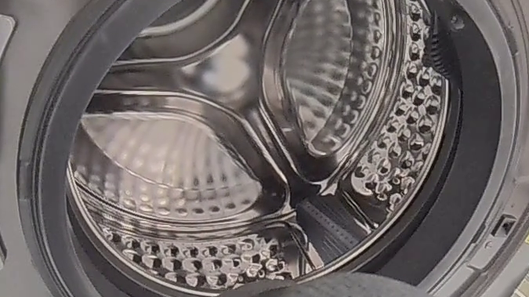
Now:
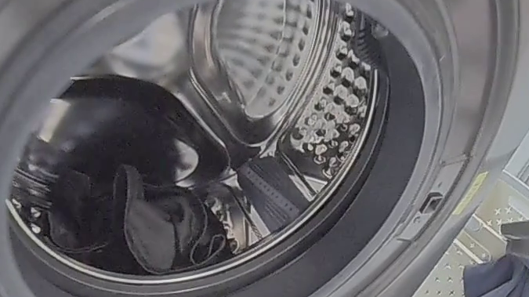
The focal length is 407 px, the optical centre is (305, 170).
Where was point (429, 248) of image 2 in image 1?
[498, 282]
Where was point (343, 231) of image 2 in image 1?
[410, 255]
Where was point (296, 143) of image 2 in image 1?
[358, 183]
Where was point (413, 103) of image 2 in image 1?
[486, 110]
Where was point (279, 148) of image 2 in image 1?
[340, 187]
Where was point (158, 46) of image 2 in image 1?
[228, 72]
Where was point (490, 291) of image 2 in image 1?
out of view
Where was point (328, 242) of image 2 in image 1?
[393, 267]
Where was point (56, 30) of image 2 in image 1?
out of view
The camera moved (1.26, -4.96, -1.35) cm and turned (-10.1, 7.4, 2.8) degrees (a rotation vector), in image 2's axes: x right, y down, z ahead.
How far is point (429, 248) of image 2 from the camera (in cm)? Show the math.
Same point in image 1: (498, 282)
Lens distortion: too large to triangulate
Depth ≈ 43.4 cm
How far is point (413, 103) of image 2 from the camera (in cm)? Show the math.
Same point in image 1: (486, 110)
Lens distortion: too large to triangulate
Depth ≈ 28.5 cm
